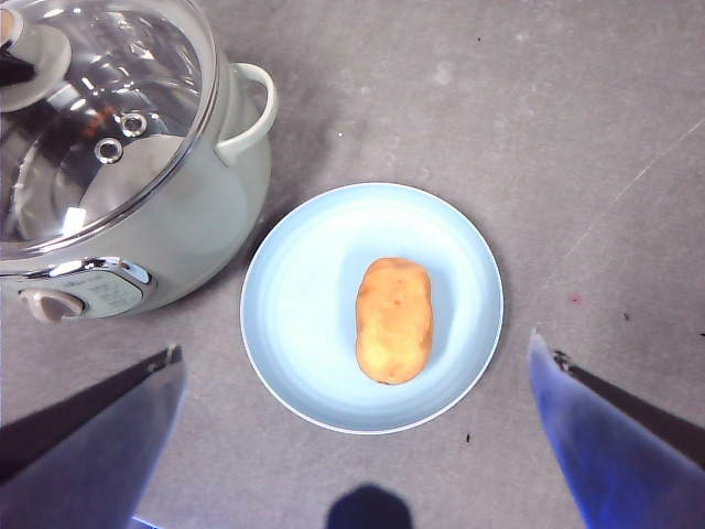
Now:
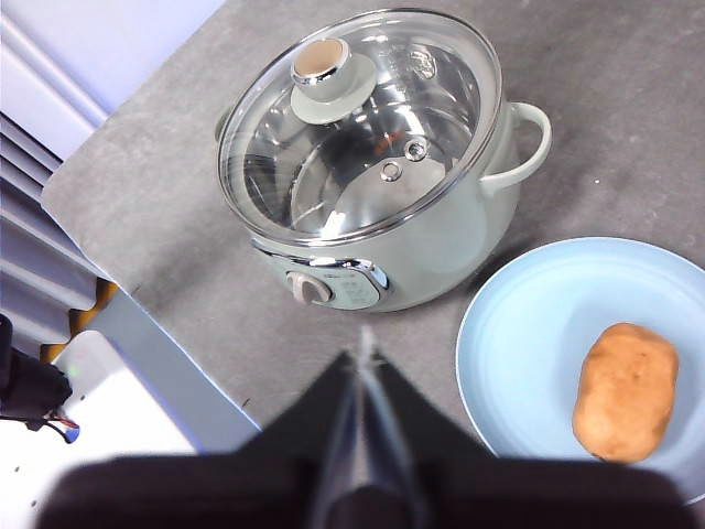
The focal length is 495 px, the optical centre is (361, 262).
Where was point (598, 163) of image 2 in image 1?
[338, 117]
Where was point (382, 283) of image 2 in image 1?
[142, 279]
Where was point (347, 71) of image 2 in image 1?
[28, 44]
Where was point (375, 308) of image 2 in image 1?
[142, 306]
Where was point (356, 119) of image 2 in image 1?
[73, 105]
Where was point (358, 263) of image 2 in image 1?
[103, 262]
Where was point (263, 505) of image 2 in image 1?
on the gripper
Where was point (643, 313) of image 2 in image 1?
[399, 245]
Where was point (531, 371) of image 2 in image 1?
[317, 325]
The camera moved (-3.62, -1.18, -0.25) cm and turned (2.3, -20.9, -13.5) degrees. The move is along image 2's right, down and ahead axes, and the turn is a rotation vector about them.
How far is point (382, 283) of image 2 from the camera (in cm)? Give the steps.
Match in image 1: (142, 279)
Lens distortion: small
Corrected for the turn = (142, 279) rotated by (-2.3, 20.9, 13.5) degrees = (333, 270)
Shift in x = 333 − 382 = -49 px
Pixels from centre = 333 − 361 = -28 px
Depth = (focal length × move right − pixels from centre × move ahead) ÷ shift = (495 × (-3.62) − (-28) × (-0.25)) ÷ (-49) = (-1791.9 − 7) ÷ (-49) = -1798.9 ÷ (-49) = 36.7 cm
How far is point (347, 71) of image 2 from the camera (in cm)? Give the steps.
Match in image 1: (28, 44)
Lens distortion: small
Corrected for the turn = (28, 44) rotated by (-2.3, 20.9, 13.5) degrees = (294, 53)
Shift in x = 294 − 347 = -53 px
Pixels from centre = 294 − 361 = -67 px
Depth = (focal length × move right − pixels from centre × move ahead) ÷ shift = (495 × (-3.62) − (-67) × (-0.25)) ÷ (-53) = (-1791.9 − 16.75) ÷ (-53) = -1808.65 ÷ (-53) = 34.1 cm
